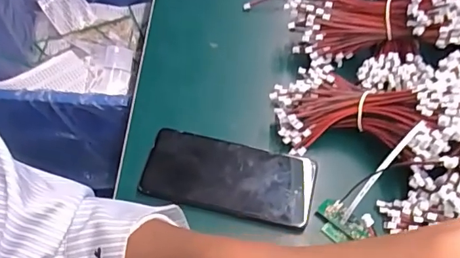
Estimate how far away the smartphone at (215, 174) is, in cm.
43.4
